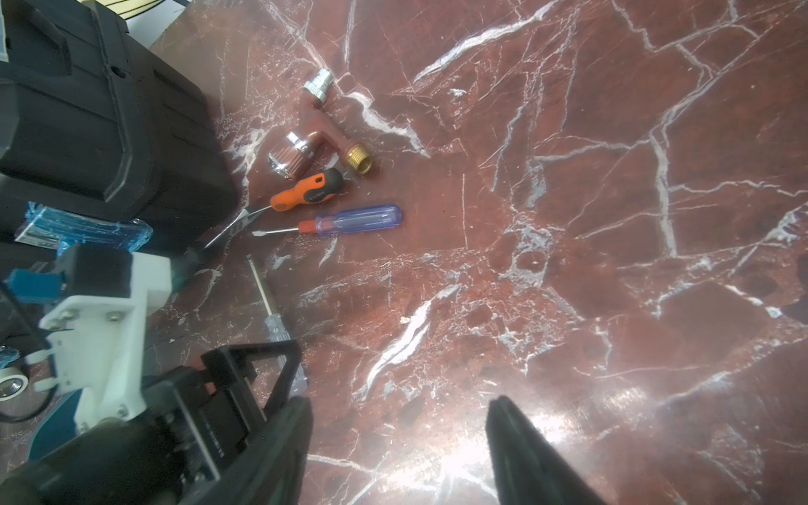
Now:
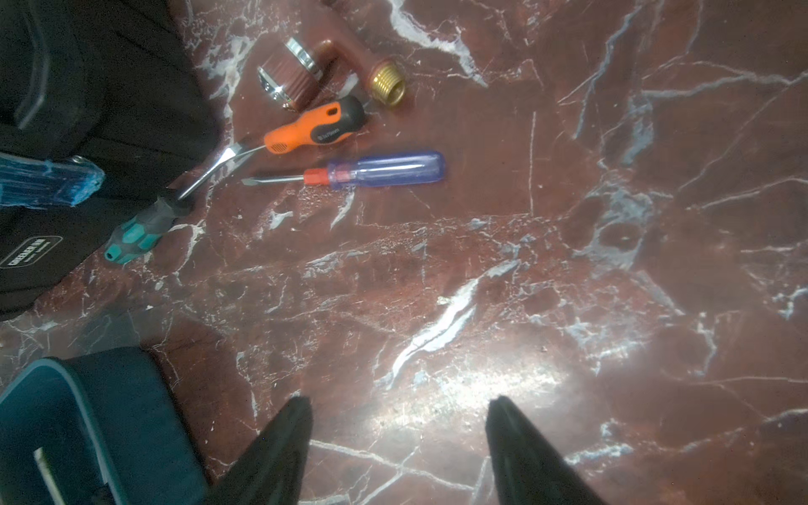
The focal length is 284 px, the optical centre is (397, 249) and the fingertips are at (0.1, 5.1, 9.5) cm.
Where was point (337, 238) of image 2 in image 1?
[324, 274]
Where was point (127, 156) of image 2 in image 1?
[170, 217]
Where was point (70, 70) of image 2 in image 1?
[143, 163]
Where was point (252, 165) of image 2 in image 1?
[260, 221]
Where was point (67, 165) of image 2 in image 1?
[129, 225]
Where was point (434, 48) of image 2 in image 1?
[393, 133]
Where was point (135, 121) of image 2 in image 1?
[179, 193]
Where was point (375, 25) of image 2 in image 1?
[352, 119]
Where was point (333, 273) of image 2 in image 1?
[321, 302]
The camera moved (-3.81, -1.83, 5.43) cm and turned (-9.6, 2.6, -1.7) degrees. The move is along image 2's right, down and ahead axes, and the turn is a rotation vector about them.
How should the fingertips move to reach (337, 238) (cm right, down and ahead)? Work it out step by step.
Same point in image 1: (324, 274)
Lens distortion: small
Corrected for the turn = (324, 274) rotated by (9.6, -2.6, 1.7) degrees = (310, 224)
Parallax in x = 310 - 337 = -27 px
Pixels from centre = 310 - 397 = -87 px
Depth = (focal length * move right - pixels from centre * move ahead) / parallax = (284 * (-3.81) - (-87) * 5.43) / (-27) = (-1082.04 - (-472.41)) / (-27) = -609.63 / (-27) = 22.6 cm
Right of the camera = (x - centre x) * depth / focal length = (337 - 397) * 22.6 / 284 = -4.8 cm
Down from the camera = (y - centre y) * depth / focal length = (238 - 249) * 22.6 / 284 = -0.9 cm
Offset = (right, down, depth) - fingertips = (-4.8, -0.9, 22.6) - (0.1, 5.1, 9.5) = (-4.9, -6.0, 13.1) cm
If I closed now, would that point be between the fingertips? no
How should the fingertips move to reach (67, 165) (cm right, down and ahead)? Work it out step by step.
Same point in image 1: (129, 225)
Lens distortion: small
Corrected for the turn = (129, 225) rotated by (9.6, -2.6, 1.7) degrees = (96, 165)
Parallax in x = 96 - 67 = 29 px
Pixels from centre = 96 - 397 = -301 px
Depth = (focal length * move right - pixels from centre * move ahead) / parallax = (284 * (-3.81) - (-301) * 5.43) / 29 = (-1082.04 - (-1634.43)) / 29 = 552.39 / 29 = 19.0 cm
Right of the camera ~ -22.2 cm
Down from the camera ~ -5.2 cm
Offset = (right, down, depth) - fingertips = (-22.2, -5.2, 19.0) - (0.1, 5.1, 9.5) = (-22.3, -10.3, 9.5) cm
If I closed now, would that point be between the fingertips? no
